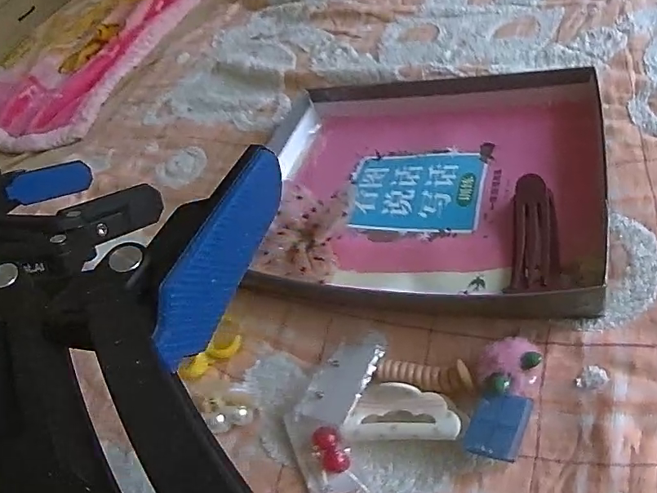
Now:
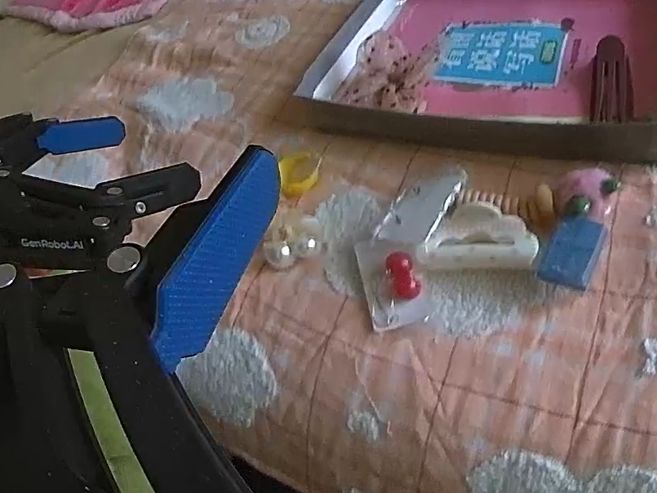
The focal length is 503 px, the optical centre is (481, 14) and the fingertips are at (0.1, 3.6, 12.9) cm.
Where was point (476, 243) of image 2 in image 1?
[398, 421]
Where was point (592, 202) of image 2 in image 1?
[512, 379]
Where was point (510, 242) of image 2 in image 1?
[431, 421]
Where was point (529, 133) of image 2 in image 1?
[442, 303]
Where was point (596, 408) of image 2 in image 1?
out of view
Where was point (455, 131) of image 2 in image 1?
[366, 299]
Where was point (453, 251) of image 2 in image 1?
[375, 429]
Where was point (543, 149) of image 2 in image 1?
[463, 311]
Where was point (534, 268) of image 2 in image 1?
[460, 444]
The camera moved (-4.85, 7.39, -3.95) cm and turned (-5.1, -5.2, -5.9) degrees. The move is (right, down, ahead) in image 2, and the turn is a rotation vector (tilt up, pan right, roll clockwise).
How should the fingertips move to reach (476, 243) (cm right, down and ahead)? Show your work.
Same point in image 1: (398, 421)
Lens distortion: too large to triangulate
Depth by eye ≈ 28.8 cm
Right of the camera ≈ -0.3 cm
Down from the camera ≈ 14.2 cm
From the fingertips = (right, down, depth) - fingertips = (-0.3, 14.2, 28.8) - (0.1, 3.6, 12.9) = (-0.4, 10.6, 15.9) cm
Would the fingertips close on that exact spot? no
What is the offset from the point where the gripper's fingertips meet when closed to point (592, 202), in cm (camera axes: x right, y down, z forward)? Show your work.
Same point in image 1: (512, 379)
Lens distortion: too large to triangulate
Depth by eye ≈ 28.4 cm
Right of the camera ≈ 6.7 cm
Down from the camera ≈ 11.4 cm
From the fingertips = (right, down, depth) - fingertips = (6.7, 11.4, 28.4) - (0.1, 3.6, 12.9) = (6.6, 7.8, 15.5) cm
Would the fingertips close on that exact spot? no
